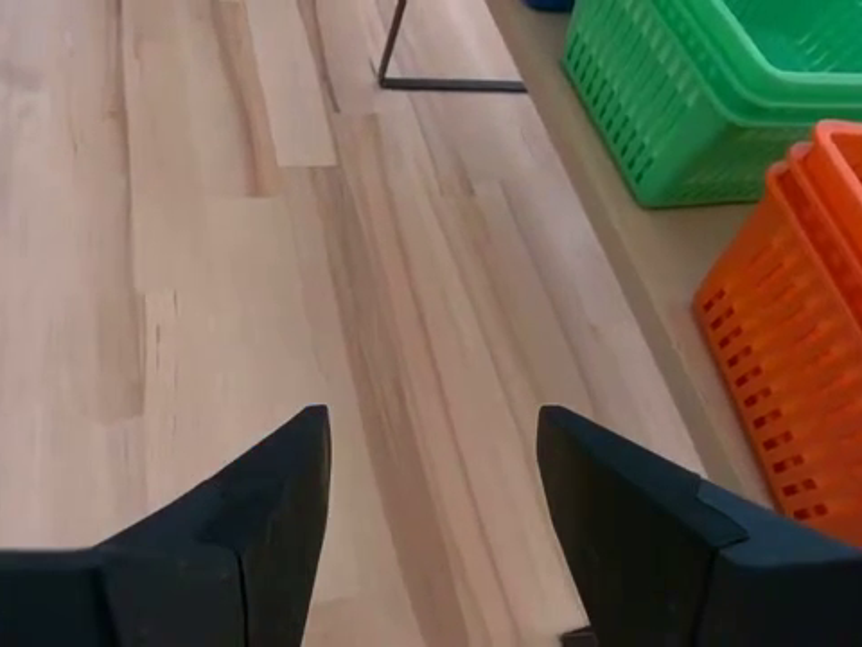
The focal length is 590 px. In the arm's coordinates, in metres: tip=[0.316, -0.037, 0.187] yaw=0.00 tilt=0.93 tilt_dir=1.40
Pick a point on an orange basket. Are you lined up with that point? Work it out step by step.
Orange basket: at (832, 290)
Where the gripper would land if lowered straight down: (323, 582)
Error right in the picture ≈ 0.107 m
Error up in the picture ≈ 0.046 m
Picture right, in the arm's axes = (cos(yaw), sin(yaw)) = (cos(0.00), sin(0.00)) = (1.000, 0.000)
Picture up, in the arm's axes = (-sin(yaw), cos(yaw)) = (0.000, 1.000)
Move = error right * picture right + error up * picture up = 0.107 * (1.000, 0.000) + 0.046 * (0.000, 1.000) = (0.107, 0.046) m
Goal = tip + move = (0.316, -0.037) + (0.107, 0.046) = (0.423, 0.009) m
Distance to move = sqrt(0.107^2 + 0.046^2) = 0.116 m
Lined up (within 0.02 m)? 0.116 >= 0.02, so no
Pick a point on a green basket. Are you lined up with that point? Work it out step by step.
Green basket: at (708, 78)
Where the gripper would land if lowered straight down: (323, 582)
Error right in the picture ≈ 0.088 m
Error up in the picture ≈ 0.119 m
Picture right, in the arm's axes = (cos(yaw), sin(yaw)) = (cos(0.00), sin(0.00)) = (1.000, 0.000)
Picture up, in the arm's axes = (-sin(yaw), cos(yaw)) = (0.000, 1.000)
Move = error right * picture right + error up * picture up = 0.088 * (1.000, 0.000) + 0.119 * (0.000, 1.000) = (0.088, 0.119) m
Goal = tip + move = (0.316, -0.037) + (0.088, 0.119) = (0.404, 0.082) m
Distance to move = sqrt(0.088^2 + 0.119^2) = 0.148 m
Lined up (within 0.02 m)? 0.148 >= 0.02, so no
